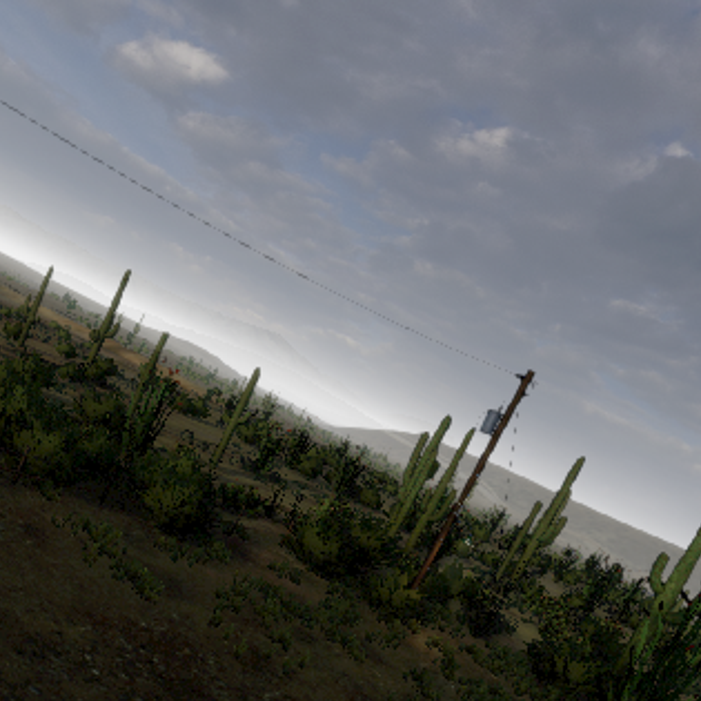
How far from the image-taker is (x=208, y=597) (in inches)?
557

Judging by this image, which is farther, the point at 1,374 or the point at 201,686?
the point at 1,374

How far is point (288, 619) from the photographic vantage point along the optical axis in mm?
15495

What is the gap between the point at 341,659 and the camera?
1473 cm

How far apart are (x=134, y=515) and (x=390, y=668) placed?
24.2 ft

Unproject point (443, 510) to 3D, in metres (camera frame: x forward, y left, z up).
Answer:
(33.68, -4.31, -7.63)

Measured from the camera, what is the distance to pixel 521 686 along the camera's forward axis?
64.4ft

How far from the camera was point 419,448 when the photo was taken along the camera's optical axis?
36664 mm

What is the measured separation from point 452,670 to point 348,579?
4503 millimetres

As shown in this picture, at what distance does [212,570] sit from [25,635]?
7729 millimetres

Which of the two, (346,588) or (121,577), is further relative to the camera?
(346,588)

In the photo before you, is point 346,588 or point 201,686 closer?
point 201,686

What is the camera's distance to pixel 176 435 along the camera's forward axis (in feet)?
151

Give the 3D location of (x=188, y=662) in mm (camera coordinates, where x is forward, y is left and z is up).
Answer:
(10598, 2580, -5030)

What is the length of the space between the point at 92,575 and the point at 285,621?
5.14 meters

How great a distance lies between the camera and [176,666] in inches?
402

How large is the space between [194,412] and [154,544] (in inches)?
1893

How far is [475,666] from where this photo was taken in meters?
20.2

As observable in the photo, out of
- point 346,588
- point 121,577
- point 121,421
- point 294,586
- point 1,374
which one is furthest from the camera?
point 121,421

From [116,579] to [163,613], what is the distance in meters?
1.12

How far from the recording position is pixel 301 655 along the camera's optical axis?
13735 mm

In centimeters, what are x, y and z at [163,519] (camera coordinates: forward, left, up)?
(1612, 442, -401)

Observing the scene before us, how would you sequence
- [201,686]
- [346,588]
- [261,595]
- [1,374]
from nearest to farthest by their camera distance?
[201,686] < [261,595] < [346,588] < [1,374]
